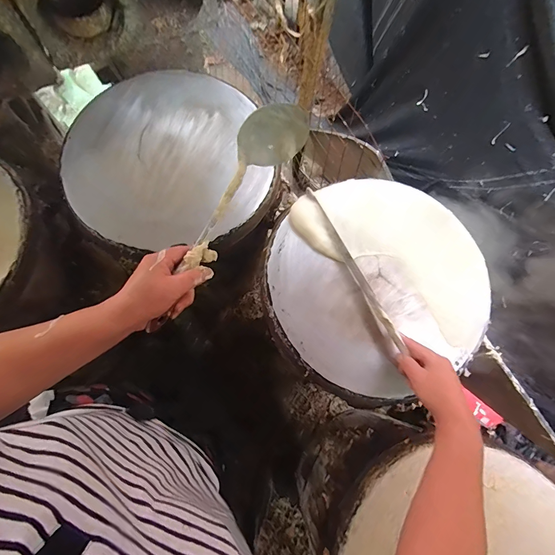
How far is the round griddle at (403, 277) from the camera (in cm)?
54.7
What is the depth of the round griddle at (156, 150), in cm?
59.2
